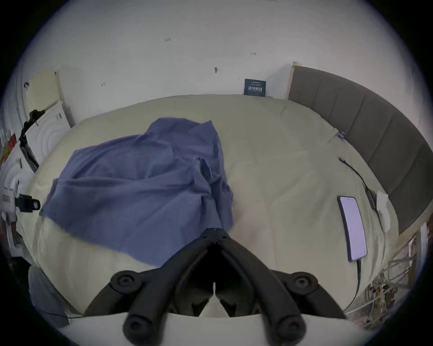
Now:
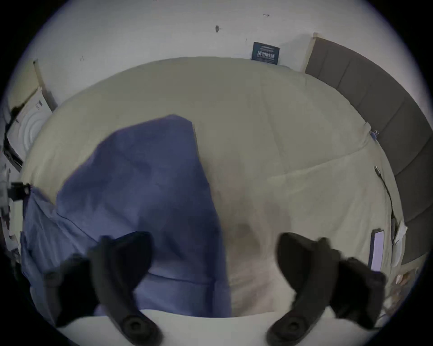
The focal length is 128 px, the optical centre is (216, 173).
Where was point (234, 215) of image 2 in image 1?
[231, 174]
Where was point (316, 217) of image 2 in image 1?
[278, 177]
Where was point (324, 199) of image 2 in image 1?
[283, 170]
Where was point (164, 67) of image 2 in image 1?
[182, 109]
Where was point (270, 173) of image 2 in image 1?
[248, 159]
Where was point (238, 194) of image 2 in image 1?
[232, 167]
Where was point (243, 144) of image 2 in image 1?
[234, 149]
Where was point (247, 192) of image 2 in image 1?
[236, 166]
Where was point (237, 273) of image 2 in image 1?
[234, 197]
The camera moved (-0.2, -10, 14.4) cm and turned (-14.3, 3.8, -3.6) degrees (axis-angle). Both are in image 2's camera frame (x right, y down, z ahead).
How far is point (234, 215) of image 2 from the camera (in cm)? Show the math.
Same point in image 1: (231, 174)
Lens distortion: small
With the camera's turn undone = (231, 174) rotated by (14.3, -3.8, 3.6) degrees = (224, 142)
Shift in y = 142 - 215 = -73 px
Pixels from centre = 142 - 173 = -31 px
Depth = (focal length × move down - pixels from centre × move ahead) / shift = (128 × (-10) - (-31) × 14.4) / (-73) = (-1280 - (-446.4)) / (-73) = -833.6 / (-73) = 11.4 cm
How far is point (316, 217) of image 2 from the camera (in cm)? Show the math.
Same point in image 1: (278, 177)
Lens distortion: too large to triangulate
Depth ≈ 11.6 cm
